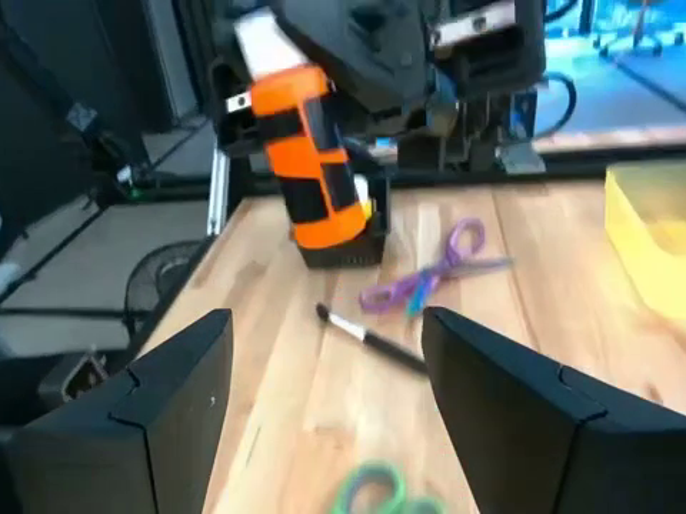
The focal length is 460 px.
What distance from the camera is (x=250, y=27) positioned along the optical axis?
182mm

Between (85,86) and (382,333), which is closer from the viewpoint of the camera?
(382,333)

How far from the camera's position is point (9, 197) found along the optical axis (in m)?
2.435

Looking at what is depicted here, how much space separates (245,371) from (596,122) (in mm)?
3244

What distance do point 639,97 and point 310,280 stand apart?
11.733 feet

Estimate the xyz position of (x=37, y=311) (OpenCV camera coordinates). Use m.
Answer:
(-1.347, 0.244, 1.927)

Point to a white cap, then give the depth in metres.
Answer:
[267,46], 0.185 metres

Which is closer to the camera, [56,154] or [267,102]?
[267,102]

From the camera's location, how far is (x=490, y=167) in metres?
0.680

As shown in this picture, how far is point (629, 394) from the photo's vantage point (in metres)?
0.073

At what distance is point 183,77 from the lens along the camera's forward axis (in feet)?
12.012

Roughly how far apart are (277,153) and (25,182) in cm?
296.8

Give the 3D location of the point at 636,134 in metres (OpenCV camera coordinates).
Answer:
(0.450, -0.189, 0.761)

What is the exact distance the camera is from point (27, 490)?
1.37 inches

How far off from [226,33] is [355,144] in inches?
19.70

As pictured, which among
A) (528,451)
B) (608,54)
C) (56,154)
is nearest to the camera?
(528,451)

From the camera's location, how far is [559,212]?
0.600m

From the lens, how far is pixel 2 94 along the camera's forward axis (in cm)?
234.4
